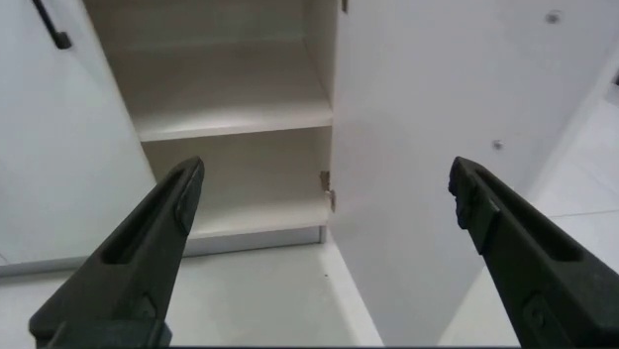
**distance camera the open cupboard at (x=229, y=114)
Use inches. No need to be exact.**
25 inches

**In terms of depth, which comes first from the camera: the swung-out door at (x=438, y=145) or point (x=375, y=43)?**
the swung-out door at (x=438, y=145)

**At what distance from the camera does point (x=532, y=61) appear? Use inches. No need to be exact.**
9 inches

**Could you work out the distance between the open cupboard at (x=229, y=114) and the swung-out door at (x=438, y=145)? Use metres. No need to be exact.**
0.42 metres

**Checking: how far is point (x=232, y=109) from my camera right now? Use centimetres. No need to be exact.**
64 centimetres

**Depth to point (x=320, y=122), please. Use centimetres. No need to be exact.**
62 centimetres

